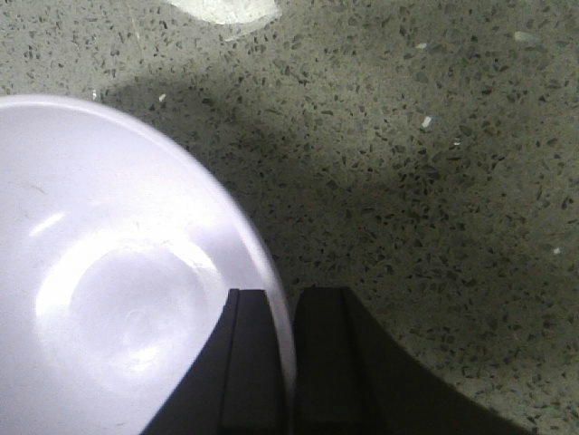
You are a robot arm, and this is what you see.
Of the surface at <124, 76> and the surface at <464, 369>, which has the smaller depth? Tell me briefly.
the surface at <464, 369>

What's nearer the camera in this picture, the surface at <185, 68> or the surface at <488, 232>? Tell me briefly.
The surface at <488, 232> is nearer the lens.

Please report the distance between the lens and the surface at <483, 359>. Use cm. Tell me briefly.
14.3 centimetres or so.

